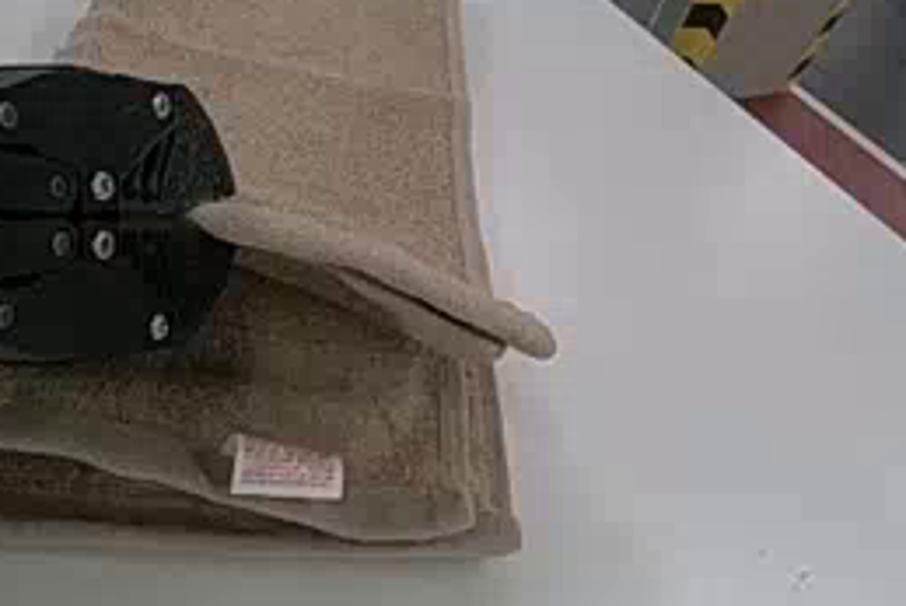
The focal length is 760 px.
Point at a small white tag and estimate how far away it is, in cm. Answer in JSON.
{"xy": [281, 471], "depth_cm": 19.9}
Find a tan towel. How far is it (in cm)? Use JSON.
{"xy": [281, 8], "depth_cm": 38.0}
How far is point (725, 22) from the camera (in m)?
2.307
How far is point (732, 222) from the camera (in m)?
0.413
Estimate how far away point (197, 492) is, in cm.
18.8
